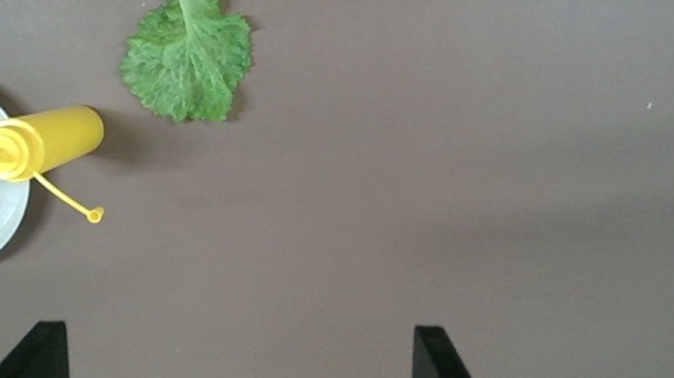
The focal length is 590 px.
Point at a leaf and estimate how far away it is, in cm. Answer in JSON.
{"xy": [186, 60], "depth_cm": 54.1}
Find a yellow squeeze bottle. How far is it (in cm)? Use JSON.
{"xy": [22, 148], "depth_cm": 41.8}
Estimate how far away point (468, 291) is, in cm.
57.3
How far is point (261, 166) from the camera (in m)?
0.566
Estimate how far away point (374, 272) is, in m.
0.575
